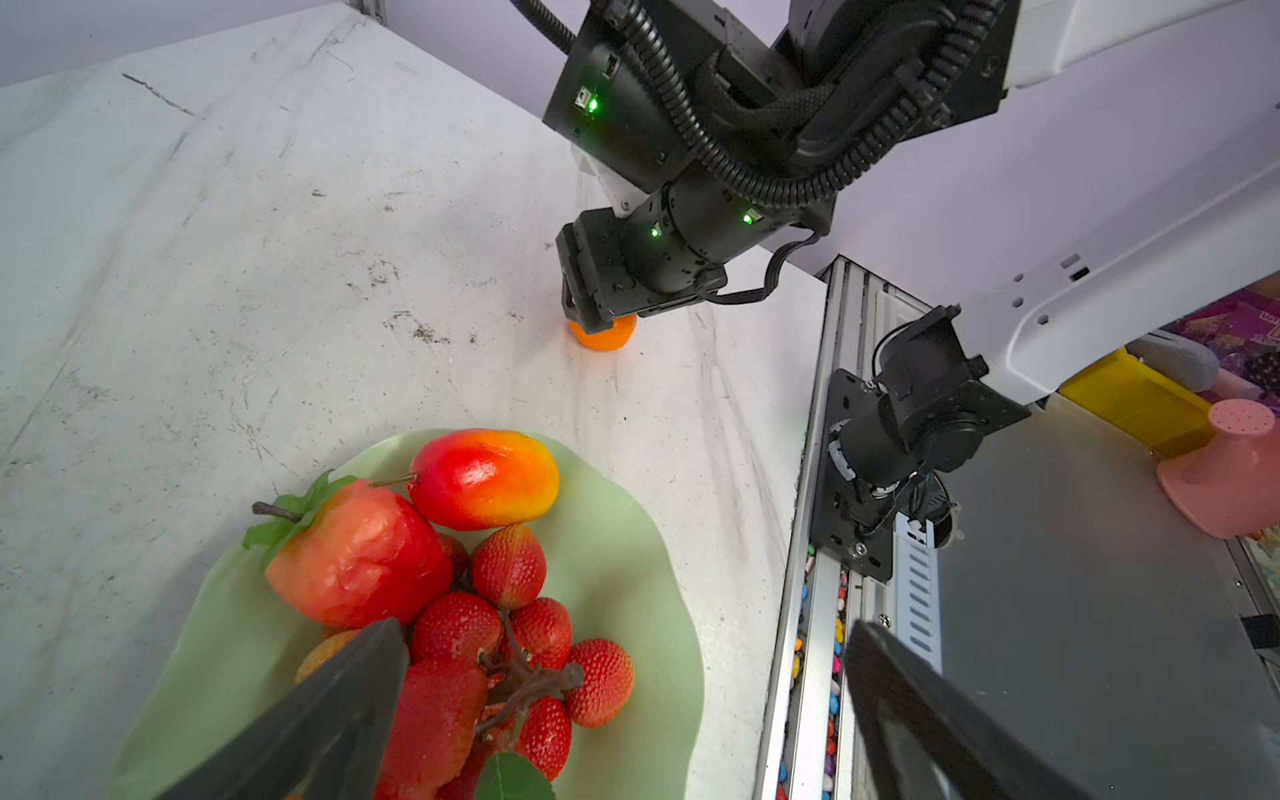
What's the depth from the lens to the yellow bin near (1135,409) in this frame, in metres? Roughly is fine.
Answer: The camera is separated from the yellow bin near (1135,409) by 0.57 metres.
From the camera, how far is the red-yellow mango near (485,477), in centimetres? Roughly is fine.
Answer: The red-yellow mango near (485,477) is at a depth of 21 centimetres.
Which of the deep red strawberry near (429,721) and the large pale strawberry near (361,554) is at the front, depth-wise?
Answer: Of the deep red strawberry near (429,721) and the large pale strawberry near (361,554), nearest the camera position is the deep red strawberry.
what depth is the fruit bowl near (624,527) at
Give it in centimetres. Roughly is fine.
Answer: Relative to the camera, the fruit bowl near (624,527) sits at a depth of 26 centimetres.
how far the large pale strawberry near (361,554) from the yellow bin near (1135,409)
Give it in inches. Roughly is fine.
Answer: Taking depth into account, the large pale strawberry near (361,554) and the yellow bin near (1135,409) are 34 inches apart.
